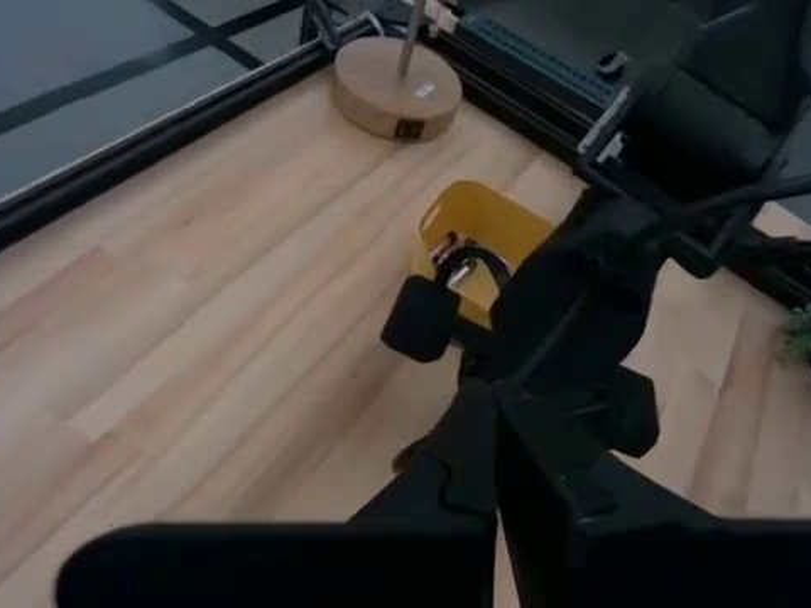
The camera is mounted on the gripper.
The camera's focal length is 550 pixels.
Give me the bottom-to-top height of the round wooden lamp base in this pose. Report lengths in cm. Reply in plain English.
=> The round wooden lamp base stands 3.0 cm high.
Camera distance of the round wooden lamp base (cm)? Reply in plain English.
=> The picture puts the round wooden lamp base at a depth of 55.1 cm.
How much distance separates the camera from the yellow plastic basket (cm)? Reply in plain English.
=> The picture puts the yellow plastic basket at a depth of 49.7 cm.
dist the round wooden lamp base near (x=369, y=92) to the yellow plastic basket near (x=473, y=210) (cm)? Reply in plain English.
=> The estimated distance from the yellow plastic basket near (x=473, y=210) to the round wooden lamp base near (x=369, y=92) is 17.4 cm.
